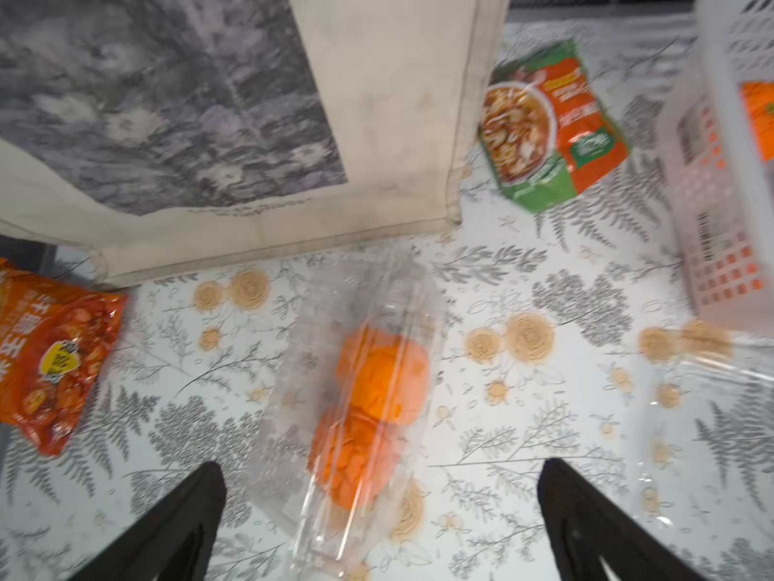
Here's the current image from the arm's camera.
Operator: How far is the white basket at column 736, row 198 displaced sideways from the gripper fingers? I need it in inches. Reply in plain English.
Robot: The left/right gap between the gripper fingers and the white basket at column 736, row 198 measures 9.3 inches to the right.
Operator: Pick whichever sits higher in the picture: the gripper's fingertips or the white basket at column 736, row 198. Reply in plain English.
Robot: The white basket at column 736, row 198 is higher in the picture.
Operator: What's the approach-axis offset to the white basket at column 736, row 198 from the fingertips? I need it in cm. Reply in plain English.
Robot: Only counting the approach direction, the white basket at column 736, row 198 is forward of the fingertip plane by 15.4 centimeters.
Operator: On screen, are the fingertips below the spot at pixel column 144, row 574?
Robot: No.
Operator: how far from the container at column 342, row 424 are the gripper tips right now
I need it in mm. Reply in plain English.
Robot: From the end effector fingertips to the container at column 342, row 424 it is 128 millimeters.
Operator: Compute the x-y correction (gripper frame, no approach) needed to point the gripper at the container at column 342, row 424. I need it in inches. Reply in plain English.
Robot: The sideways and vertical offset from the gripper's axis to the container at column 342, row 424 is 0.9 inches to the left and 3.4 inches down.
